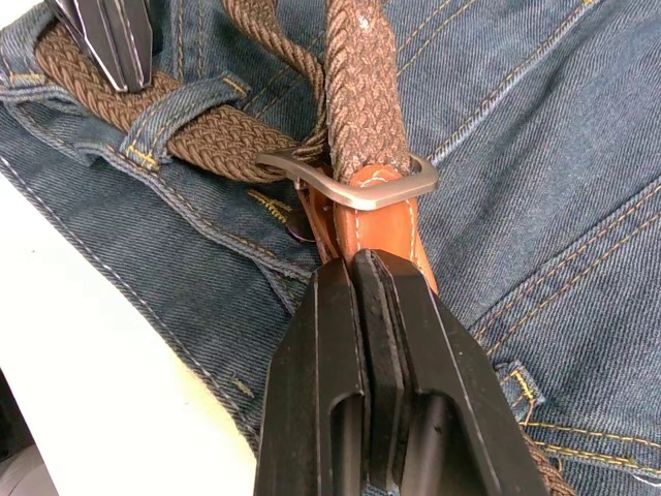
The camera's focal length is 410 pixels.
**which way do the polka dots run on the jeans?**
There are no polka dots, the jeans are plain denim with visible stitching.

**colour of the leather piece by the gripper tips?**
It's an orange-tan colour.

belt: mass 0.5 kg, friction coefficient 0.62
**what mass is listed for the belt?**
The belt's mass is listed as 0.5 kg.

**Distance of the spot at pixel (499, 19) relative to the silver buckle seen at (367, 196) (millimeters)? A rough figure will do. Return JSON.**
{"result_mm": 124}

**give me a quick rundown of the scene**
A pair of jeans is lying on a white surface with a woven belt through its loops. The belt has a metal buckle, and dark gripper fingers are at its leather section.

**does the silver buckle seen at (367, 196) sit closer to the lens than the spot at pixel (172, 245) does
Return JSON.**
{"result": true}

